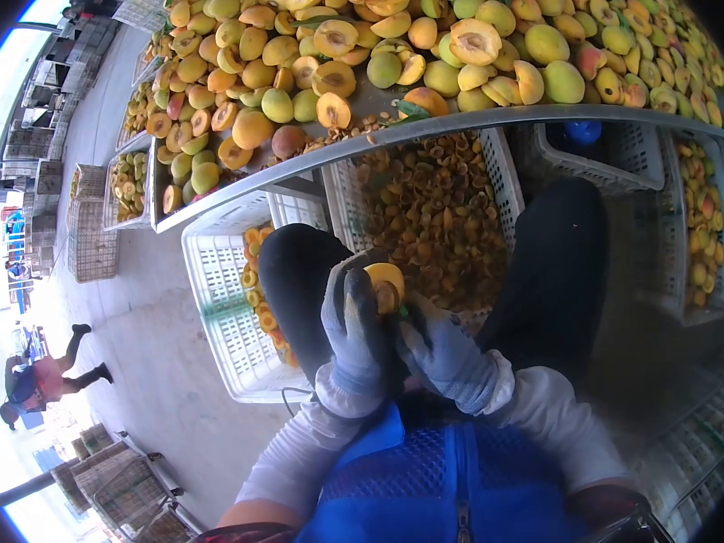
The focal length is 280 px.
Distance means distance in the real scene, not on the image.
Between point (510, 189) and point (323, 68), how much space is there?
0.385 meters

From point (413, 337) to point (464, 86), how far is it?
32.1 cm

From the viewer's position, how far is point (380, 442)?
0.816ft

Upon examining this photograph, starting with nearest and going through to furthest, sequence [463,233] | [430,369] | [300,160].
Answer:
[430,369] < [300,160] < [463,233]

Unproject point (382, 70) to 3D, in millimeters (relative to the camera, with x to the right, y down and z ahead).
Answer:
(30, -290, 325)

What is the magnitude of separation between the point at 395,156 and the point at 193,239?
62.4 centimetres

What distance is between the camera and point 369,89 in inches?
14.53

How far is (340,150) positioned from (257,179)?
13.7 centimetres

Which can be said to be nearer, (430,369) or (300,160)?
(430,369)

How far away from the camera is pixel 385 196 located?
683 mm

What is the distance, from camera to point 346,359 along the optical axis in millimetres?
254

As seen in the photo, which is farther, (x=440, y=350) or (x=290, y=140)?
(x=290, y=140)

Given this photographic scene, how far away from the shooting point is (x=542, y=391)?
0.238 metres

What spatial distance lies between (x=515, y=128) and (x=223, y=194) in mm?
729

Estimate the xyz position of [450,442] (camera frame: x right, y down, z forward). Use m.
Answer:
(0.077, 0.147, 0.199)

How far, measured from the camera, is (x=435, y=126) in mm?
303

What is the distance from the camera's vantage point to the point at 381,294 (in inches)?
10.01

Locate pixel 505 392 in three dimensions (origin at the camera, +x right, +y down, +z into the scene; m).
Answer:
(0.142, 0.118, 0.230)

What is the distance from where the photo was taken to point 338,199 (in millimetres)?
549

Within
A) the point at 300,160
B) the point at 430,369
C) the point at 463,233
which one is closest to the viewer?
the point at 430,369

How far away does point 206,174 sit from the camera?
0.420m

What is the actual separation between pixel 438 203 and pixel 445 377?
1.594 ft
